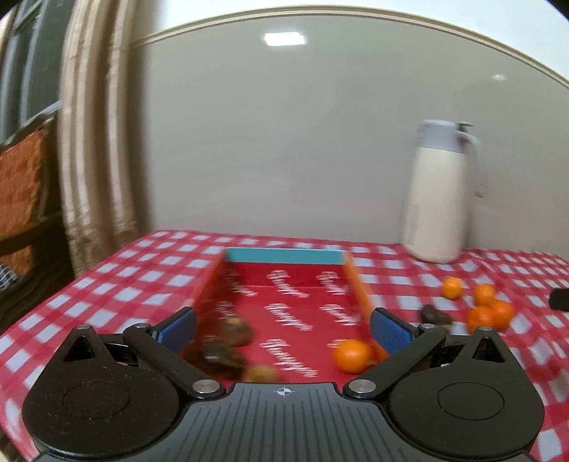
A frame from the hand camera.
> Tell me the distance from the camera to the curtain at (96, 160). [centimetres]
About 51.6cm
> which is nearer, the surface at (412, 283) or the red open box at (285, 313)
The red open box at (285, 313)
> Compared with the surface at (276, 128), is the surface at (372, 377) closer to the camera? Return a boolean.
True
